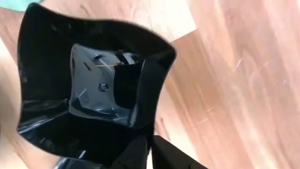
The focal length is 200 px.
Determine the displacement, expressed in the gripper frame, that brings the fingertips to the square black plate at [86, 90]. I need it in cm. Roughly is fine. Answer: 4 left, then 2 up, then 3 forward
